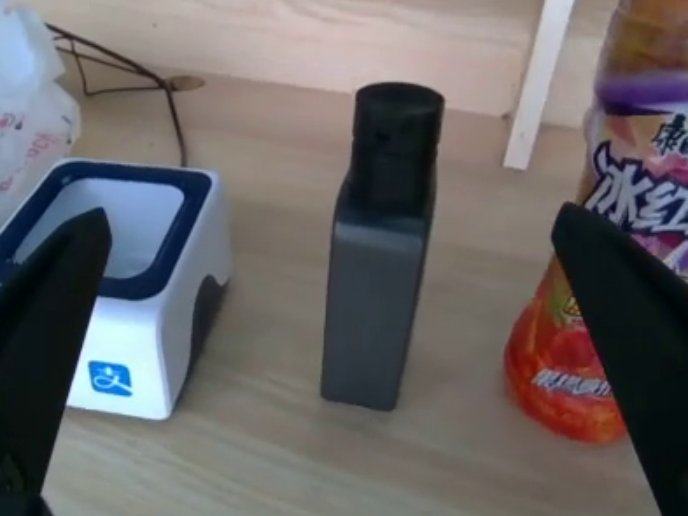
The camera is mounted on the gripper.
I want to know how far pixel (x=202, y=373) is from the camera. Round it. ~0.27 m
camera to the drink bottle at (x=664, y=196) distance pls
Round it. ~0.18 m
Pixel (x=156, y=258): less than 0.35 m from camera? yes
What's the z-distance of the dark bottle at (x=380, y=266) from the camera? Round it. ~0.20 m
